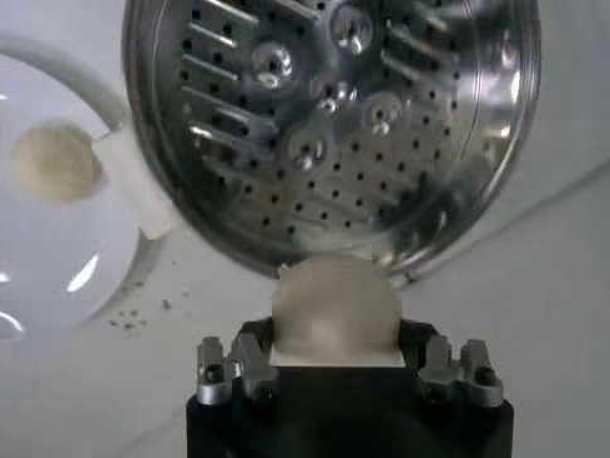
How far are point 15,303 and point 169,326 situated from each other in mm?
181

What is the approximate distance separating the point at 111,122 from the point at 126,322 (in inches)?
9.92

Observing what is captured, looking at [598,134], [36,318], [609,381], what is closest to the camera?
[36,318]

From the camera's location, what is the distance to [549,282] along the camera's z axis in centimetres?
57.7

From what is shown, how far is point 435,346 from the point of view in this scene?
17.9 centimetres

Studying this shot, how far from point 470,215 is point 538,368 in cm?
45.2

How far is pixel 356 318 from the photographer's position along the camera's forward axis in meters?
0.22

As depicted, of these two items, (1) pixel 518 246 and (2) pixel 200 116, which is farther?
(1) pixel 518 246

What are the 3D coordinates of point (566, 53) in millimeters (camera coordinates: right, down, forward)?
(338, -227, 514)

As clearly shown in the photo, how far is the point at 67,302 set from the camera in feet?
1.67

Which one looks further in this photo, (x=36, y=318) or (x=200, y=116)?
(x=36, y=318)

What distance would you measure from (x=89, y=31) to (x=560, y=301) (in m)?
0.70

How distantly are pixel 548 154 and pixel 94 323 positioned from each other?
65.0 centimetres

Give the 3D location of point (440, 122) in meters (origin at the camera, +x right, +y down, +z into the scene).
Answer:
(0.123, -0.095, 0.364)

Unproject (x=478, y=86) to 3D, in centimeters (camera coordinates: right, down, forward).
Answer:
(14.9, -12.2, 34.6)

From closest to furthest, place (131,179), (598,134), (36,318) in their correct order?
(131,179) → (36,318) → (598,134)

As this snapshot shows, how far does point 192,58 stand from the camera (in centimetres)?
31.8

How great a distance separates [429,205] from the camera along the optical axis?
372 millimetres

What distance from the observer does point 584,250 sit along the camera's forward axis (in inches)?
22.63

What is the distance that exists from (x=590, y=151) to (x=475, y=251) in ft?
0.70

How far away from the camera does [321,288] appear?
226 millimetres

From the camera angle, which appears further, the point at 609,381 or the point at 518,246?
the point at 609,381

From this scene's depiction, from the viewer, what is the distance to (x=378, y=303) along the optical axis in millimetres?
225
